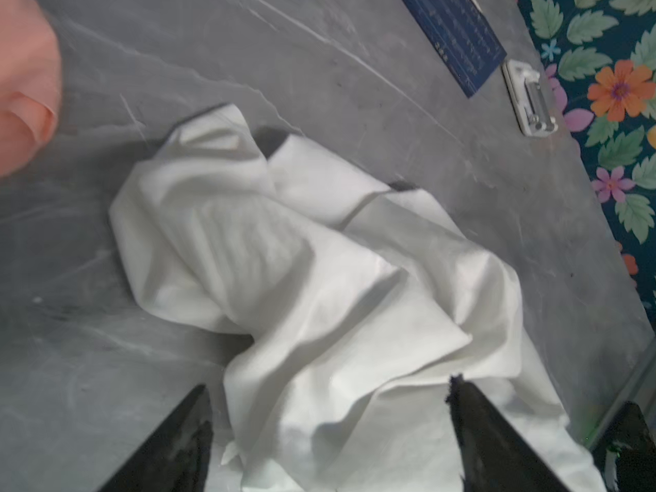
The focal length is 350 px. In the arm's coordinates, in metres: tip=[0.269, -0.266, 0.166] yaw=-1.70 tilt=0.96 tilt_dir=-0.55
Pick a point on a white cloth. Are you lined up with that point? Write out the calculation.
White cloth: at (280, 248)
Where the gripper would land, going straight down: (244, 383)
Error right in the picture ~ 0.007 m
Error up in the picture ~ 0.058 m
Picture right, in the arm's axes = (cos(yaw), sin(yaw)) = (cos(-1.70), sin(-1.70)) = (-0.129, -0.992)
Picture up, in the arm's axes = (-sin(yaw), cos(yaw)) = (0.992, -0.129)
Move = error right * picture right + error up * picture up = 0.007 * (-0.129, -0.992) + 0.058 * (0.992, -0.129) = (0.057, -0.014) m
New position = tip + move = (0.269, -0.266) + (0.057, -0.014) = (0.326, -0.280) m
Distance to move = sqrt(0.057**2 + (-0.014)**2) = 0.059 m
Lined up (within 0.02 m)? 0.059 >= 0.02, so no
